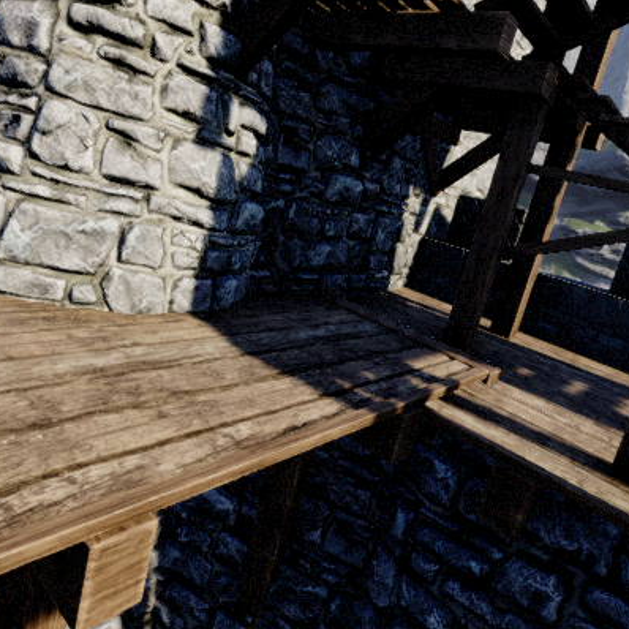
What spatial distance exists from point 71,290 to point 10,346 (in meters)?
0.98

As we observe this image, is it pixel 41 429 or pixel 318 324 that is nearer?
pixel 41 429

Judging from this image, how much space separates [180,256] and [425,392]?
8.43 feet

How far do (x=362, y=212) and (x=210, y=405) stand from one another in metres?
4.98

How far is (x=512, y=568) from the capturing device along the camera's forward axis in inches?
164

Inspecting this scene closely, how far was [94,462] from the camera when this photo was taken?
260 centimetres

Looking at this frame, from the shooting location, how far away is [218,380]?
3.79 m

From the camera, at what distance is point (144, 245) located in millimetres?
4566

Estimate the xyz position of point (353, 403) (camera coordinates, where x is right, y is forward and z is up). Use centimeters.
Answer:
(30, 396, -67)

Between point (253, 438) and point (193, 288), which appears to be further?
point (193, 288)

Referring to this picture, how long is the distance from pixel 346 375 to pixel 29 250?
285 cm

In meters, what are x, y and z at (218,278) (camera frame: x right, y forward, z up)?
(-1.01, 5.39, 0.40)

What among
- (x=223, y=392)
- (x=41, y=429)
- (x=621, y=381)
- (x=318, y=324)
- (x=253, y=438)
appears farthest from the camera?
(x=621, y=381)

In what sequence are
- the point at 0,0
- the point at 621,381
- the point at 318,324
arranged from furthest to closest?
1. the point at 621,381
2. the point at 318,324
3. the point at 0,0

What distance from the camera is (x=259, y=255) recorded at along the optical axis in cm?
623

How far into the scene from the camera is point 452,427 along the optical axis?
4.14 m

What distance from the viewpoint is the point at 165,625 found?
232 inches

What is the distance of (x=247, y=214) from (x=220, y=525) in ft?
11.2

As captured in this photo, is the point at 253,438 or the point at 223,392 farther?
the point at 223,392

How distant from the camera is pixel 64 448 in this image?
8.70 ft

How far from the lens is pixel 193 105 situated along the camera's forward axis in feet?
14.6

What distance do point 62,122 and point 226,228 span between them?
5.88 feet

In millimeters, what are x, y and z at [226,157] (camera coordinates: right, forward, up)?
(-877, 5006, 1593)
